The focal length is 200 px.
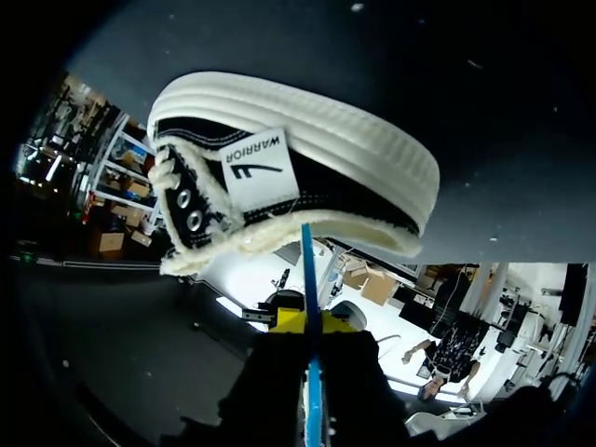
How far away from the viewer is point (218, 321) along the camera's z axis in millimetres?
3697

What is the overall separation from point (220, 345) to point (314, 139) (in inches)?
181.54

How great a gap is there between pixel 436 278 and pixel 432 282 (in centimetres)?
6.9

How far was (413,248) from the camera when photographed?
97 millimetres

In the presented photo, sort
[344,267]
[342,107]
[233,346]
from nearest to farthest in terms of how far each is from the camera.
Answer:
[342,107] < [344,267] < [233,346]

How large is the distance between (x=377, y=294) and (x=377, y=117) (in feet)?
5.866

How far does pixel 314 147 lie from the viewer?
0.264ft

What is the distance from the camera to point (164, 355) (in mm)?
2213

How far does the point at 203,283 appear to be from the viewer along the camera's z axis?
417.2 cm

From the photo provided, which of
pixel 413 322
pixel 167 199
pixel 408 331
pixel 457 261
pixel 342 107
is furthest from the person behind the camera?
pixel 408 331

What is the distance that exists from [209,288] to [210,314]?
0.644 m

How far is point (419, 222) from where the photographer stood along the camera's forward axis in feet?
0.287

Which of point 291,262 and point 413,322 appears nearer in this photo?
point 413,322

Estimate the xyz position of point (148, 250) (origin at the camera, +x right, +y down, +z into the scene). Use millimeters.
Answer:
(-3322, 248, 2974)

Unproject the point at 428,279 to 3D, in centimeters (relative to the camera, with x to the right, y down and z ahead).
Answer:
(150.5, 53.5, 212.9)

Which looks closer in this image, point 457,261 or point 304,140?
point 304,140

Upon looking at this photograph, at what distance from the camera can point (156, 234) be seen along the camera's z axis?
3.079m

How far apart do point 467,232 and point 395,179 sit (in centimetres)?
11.1

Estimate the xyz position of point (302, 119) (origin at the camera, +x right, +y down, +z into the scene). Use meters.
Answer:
(-0.004, -0.055, 0.079)

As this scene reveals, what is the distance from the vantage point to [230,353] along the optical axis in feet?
11.171

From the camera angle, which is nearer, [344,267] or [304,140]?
[304,140]

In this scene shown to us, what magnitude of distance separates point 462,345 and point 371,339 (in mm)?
1728

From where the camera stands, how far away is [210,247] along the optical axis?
0.086m
